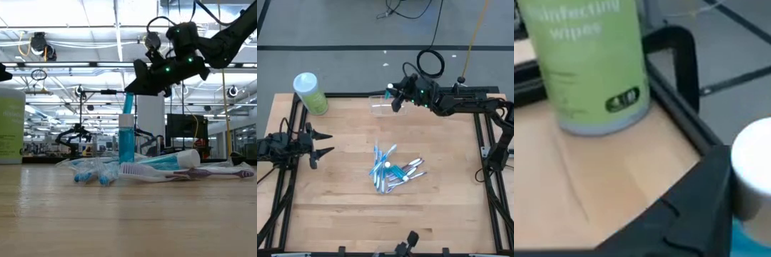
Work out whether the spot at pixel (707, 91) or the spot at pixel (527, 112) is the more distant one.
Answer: The spot at pixel (707, 91)
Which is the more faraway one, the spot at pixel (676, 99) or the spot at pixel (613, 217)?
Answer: The spot at pixel (676, 99)
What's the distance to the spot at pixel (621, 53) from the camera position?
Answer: About 42.5 cm
